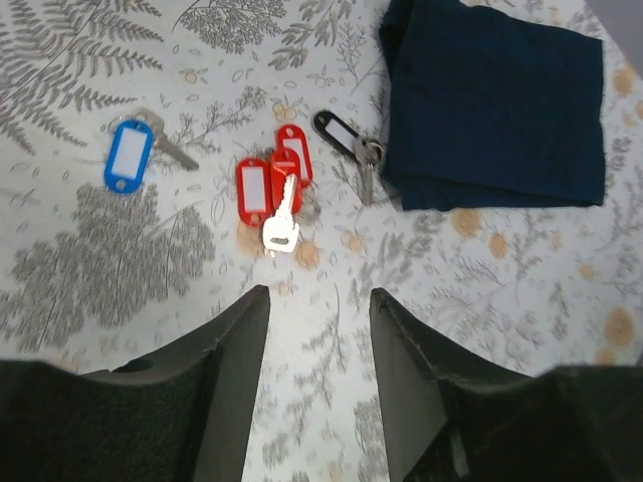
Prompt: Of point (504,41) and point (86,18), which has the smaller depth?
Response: Point (86,18).

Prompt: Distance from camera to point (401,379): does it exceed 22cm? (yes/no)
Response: No.

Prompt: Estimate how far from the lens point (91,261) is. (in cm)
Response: About 24cm.

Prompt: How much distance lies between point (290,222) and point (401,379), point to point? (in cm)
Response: About 19cm.

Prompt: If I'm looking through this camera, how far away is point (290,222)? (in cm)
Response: About 27cm.

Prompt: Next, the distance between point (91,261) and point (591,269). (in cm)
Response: About 42cm.

